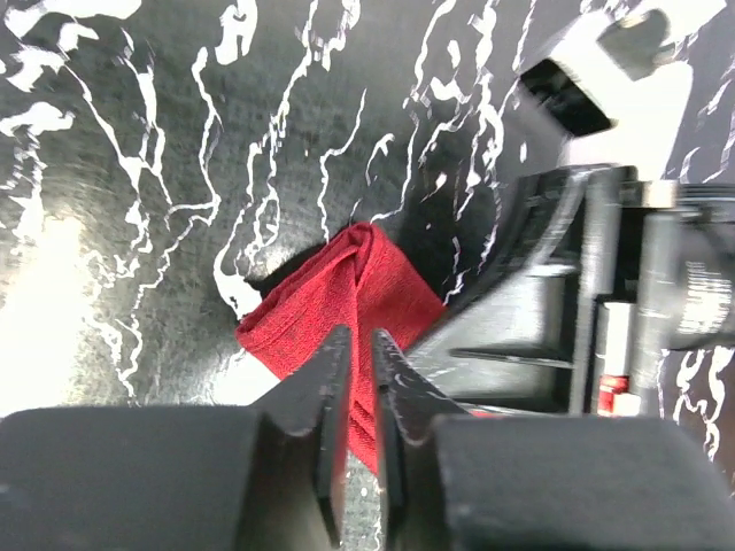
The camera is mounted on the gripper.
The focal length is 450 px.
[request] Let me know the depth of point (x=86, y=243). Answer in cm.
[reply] approx. 18.2 centimeters
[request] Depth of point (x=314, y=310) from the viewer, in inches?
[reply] approx. 8.3 inches
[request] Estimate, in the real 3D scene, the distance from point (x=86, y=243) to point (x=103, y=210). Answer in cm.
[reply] approx. 1.5 centimeters
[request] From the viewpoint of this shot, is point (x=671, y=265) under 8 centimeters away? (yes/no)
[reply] no
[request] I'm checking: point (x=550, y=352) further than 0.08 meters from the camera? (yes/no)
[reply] yes
